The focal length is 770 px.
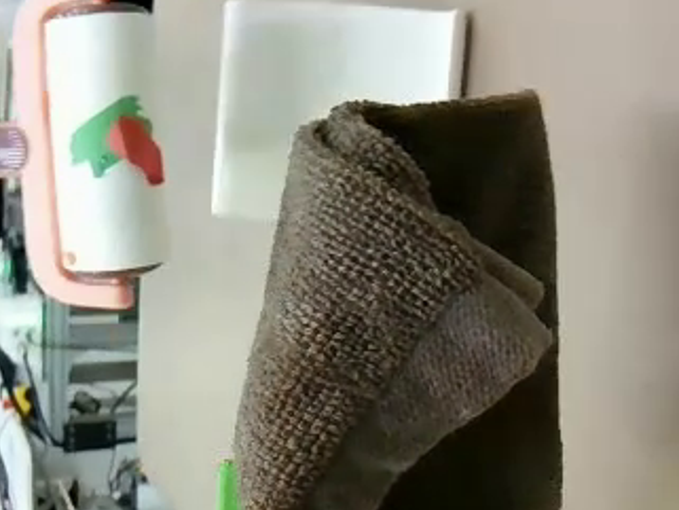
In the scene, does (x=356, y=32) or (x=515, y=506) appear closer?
(x=515, y=506)

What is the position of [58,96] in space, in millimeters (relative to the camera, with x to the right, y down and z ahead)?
(-114, -66, 297)

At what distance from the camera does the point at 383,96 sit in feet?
1.163

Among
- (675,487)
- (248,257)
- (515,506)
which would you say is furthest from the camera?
(248,257)

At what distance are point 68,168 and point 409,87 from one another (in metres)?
0.157

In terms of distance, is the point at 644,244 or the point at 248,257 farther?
the point at 248,257

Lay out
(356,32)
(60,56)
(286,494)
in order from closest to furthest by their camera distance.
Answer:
(286,494), (60,56), (356,32)

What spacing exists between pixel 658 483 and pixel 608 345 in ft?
0.185

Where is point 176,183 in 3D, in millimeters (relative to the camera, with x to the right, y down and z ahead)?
(-146, -65, 682)

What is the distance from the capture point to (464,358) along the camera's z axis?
0.378 ft

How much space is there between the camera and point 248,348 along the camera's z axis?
1.827 feet

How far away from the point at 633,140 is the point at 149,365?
584 mm

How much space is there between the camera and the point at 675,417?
258 millimetres

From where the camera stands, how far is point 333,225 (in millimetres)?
114

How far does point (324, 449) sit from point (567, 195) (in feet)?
0.724

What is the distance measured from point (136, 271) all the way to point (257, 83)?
11.4cm

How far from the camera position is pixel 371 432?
11.5 cm

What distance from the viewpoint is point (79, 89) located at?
0.294 m

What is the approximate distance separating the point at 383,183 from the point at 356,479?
4.5cm

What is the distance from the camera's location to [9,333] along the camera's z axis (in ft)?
6.507

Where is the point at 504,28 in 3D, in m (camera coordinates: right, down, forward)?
(0.075, -0.101, 0.332)

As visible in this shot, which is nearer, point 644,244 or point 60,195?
point 644,244

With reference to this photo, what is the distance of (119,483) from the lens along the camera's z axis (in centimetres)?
228.2
